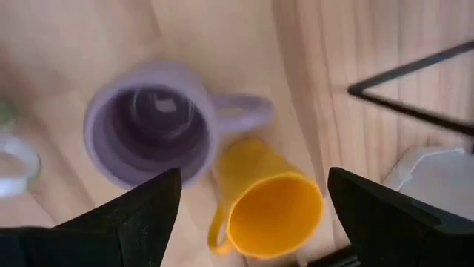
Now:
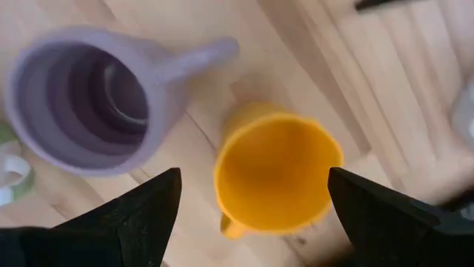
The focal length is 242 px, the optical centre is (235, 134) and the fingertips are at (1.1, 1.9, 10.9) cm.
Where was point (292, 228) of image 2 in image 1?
[273, 254]
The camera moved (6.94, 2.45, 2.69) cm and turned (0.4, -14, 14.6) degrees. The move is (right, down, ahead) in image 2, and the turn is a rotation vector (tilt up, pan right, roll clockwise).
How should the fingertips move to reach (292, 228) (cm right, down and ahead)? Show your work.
Same point in image 1: (273, 254)
Lens distortion: small
Without the rotation = (273, 254) rotated by (-0.4, 14, -14.6) degrees = (370, 244)
Shift in x = 370 - 292 = 78 px
Pixels from centre = 370 - 235 = 135 px
Depth = (focal length · move right - pixels from centre · move ahead) / shift = (242 · 6.94 - 135 · 2.69) / 78 = (1679.48 - 363.15) / 78 = 1316.33 / 78 = 16.9 cm
Right of the camera = (x - centre x) · depth / focal length = (292 - 235) · 16.9 / 242 = 4.0 cm
Down from the camera = (y - centre y) · depth / focal length = (228 - 134) · 16.9 / 242 = 6.6 cm
From the fingertips = (right, down, depth) - fingertips = (4.0, 6.6, 16.9) - (1.1, 1.9, 10.9) = (2.9, 4.7, 6.0) cm
Would the fingertips close on that exact spot? no
